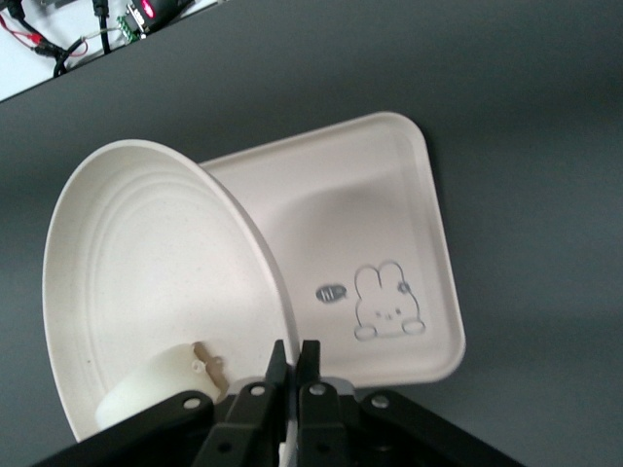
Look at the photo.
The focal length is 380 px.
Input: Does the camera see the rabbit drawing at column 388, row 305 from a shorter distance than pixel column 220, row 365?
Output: no
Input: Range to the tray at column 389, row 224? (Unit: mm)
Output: 321 mm
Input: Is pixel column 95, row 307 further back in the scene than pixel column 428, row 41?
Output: no
